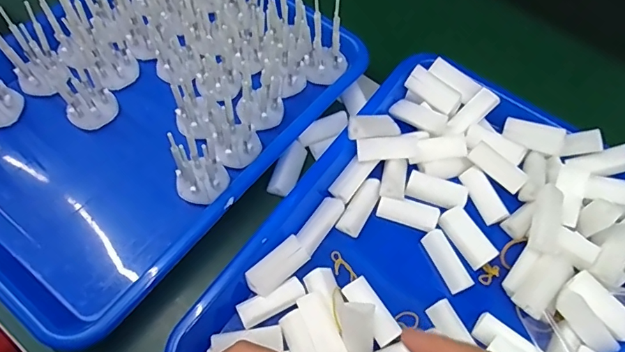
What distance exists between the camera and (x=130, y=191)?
14.27 inches

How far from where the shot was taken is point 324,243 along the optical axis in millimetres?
346

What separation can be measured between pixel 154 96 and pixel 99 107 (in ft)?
0.148

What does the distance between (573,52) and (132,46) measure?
37.22 inches

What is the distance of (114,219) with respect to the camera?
1.154 ft

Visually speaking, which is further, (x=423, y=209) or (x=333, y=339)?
(x=423, y=209)

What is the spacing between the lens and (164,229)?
1.135 feet

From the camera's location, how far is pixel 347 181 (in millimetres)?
361

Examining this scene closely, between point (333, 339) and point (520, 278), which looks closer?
point (333, 339)

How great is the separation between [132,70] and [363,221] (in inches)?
9.44

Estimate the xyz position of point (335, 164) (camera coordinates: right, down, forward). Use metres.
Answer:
(0.017, -0.009, 0.357)

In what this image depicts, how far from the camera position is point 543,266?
1.063ft

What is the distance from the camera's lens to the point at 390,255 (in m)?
0.351

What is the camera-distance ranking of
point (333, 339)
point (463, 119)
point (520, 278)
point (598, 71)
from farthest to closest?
point (598, 71) > point (463, 119) > point (520, 278) > point (333, 339)

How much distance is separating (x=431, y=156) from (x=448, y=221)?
0.053 m

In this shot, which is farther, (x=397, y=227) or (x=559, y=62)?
(x=559, y=62)

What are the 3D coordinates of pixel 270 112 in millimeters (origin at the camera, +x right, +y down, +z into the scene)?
(-35, -53, 392)

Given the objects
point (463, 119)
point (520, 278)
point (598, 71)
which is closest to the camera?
point (520, 278)

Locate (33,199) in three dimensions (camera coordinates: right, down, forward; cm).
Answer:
(-21.3, 1.8, 35.7)

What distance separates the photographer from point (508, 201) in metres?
0.366

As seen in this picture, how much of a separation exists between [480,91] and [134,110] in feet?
0.951

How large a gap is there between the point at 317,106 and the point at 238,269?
0.485 ft

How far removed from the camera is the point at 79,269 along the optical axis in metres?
0.329
